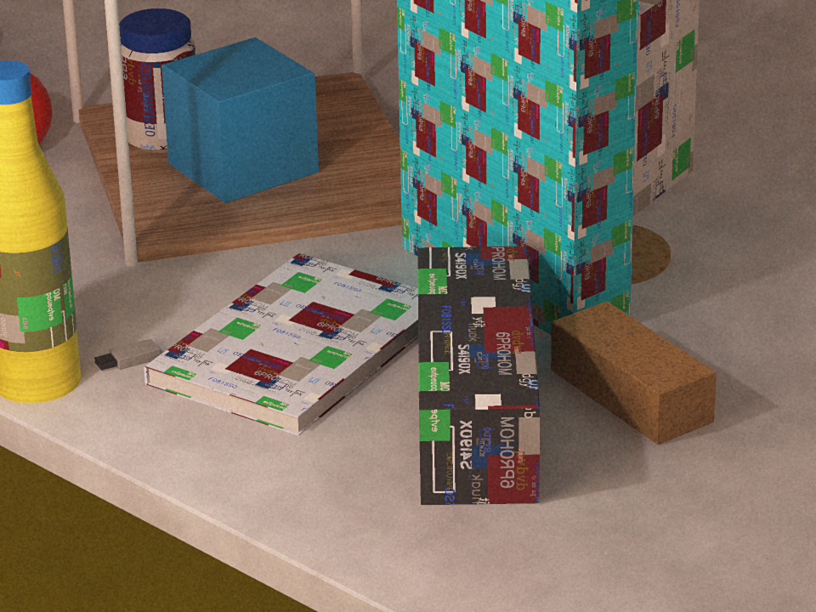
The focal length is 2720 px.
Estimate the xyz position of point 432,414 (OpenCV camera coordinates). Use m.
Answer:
(0.015, 0.067, 1.670)

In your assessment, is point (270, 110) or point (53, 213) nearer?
point (53, 213)

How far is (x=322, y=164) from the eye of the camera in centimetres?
209.1

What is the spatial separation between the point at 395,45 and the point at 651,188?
1.162 ft

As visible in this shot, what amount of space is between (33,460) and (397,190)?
0.393 meters

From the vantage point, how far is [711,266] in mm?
1965

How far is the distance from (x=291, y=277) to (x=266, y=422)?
171mm

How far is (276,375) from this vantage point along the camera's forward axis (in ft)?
5.956

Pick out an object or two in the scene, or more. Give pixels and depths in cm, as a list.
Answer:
- plug [128,355]: 185.4 cm

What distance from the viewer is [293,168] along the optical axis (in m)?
2.062

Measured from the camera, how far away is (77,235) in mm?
2024

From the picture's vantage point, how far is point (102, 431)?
5.861 ft

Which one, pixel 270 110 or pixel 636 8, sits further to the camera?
pixel 270 110

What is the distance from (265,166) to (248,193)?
24 mm

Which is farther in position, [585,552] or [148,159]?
[148,159]

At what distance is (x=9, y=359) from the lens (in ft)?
5.920

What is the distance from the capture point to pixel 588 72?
5.811 ft

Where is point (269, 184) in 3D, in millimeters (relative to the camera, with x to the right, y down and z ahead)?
(-105, -92, 2055)
